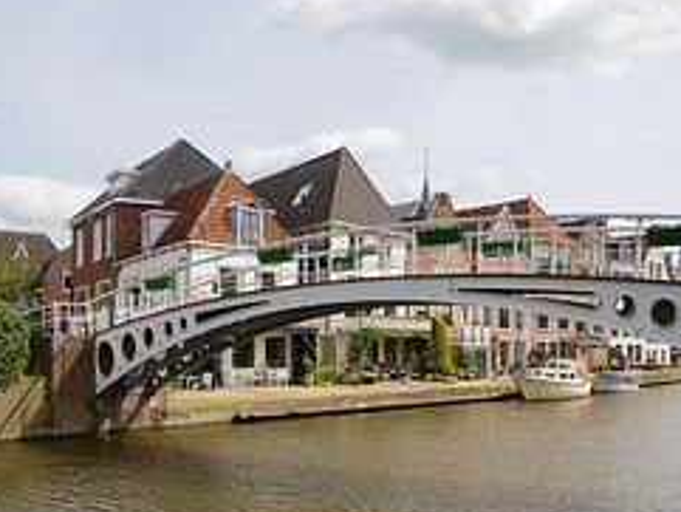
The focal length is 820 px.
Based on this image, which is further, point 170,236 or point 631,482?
point 170,236

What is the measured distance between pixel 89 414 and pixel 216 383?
311 inches

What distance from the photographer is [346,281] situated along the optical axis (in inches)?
707

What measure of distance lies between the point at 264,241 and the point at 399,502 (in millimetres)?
22041

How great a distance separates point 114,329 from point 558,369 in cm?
1896

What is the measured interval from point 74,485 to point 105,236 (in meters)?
25.4

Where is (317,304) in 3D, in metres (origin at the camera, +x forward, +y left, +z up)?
(19.44, 0.43, -1.17)

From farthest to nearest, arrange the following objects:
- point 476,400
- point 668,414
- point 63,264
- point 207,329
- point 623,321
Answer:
point 63,264 > point 476,400 > point 668,414 > point 207,329 > point 623,321

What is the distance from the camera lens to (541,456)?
18.6m

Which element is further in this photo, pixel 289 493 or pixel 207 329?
pixel 207 329

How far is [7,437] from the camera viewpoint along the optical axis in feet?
77.5

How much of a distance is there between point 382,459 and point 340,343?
17.5 m

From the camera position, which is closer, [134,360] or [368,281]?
[368,281]

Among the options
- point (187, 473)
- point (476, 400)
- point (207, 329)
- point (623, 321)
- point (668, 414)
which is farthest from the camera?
point (476, 400)

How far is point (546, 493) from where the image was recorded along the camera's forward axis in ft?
46.2

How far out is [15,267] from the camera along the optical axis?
46.2 metres

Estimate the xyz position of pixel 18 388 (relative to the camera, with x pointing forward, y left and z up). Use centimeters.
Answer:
(2398, 865, -374)

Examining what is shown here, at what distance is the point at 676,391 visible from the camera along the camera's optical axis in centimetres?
3996

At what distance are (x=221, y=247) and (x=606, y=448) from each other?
18.1 meters

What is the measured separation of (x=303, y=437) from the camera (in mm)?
22850

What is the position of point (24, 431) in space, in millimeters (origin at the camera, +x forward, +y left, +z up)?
(24033, 8552, -4932)

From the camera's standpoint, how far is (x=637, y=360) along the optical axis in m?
53.4

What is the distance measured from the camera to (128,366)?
78.7 ft
